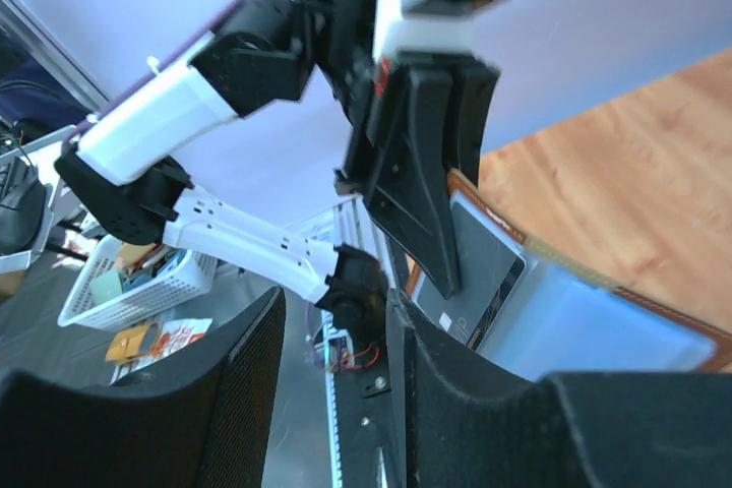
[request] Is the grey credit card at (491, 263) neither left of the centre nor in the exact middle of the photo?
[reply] yes
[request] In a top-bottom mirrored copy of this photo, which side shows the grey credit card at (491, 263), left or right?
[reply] right
